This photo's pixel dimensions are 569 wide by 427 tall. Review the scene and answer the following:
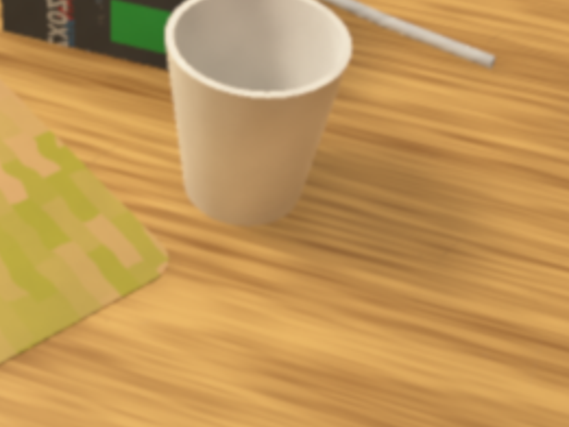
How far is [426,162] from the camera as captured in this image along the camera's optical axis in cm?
50.9

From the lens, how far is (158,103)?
1.702 feet

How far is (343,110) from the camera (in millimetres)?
529

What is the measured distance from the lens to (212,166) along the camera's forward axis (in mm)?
444

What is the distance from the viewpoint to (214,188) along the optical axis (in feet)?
1.49

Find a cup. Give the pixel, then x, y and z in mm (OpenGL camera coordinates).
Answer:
(240,129), at (-16, 31, -422)

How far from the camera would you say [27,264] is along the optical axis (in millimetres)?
441

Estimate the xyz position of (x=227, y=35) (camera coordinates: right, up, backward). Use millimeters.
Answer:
(-23, 74, -465)

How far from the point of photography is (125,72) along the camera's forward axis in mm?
532

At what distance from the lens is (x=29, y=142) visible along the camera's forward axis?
48.9cm

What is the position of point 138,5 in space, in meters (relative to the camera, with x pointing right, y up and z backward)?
(-0.067, 0.096, -0.512)
